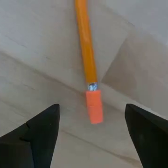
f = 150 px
**Report the depth value at the spot at (134, 103).**
I'd estimate 4.8in.

**What depth would a depth sensor at the camera report for the orange pencil located at (85, 42)?**
I'd estimate 4.2in.

**i need the depth for the spot at (66, 45)**
Maybe 4.2in.

**What is the direct line distance between the orange pencil located at (85, 42) and the spot at (151, 103)?**
Roughly 2.8in.

**What is the depth value of the spot at (151, 103)?**
The depth is 4.8in.

**How far into the scene is the spot at (75, 55), counting from the camera?**
It's about 4.3in away.

**Depth-wise, which is further back, the spot at (148, 60) or the spot at (27, 124)?**
The more distant is the spot at (148, 60).

